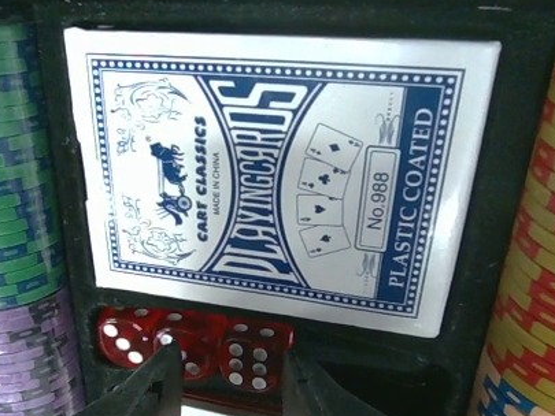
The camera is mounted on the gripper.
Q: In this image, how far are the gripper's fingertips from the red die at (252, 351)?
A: 8 millimeters
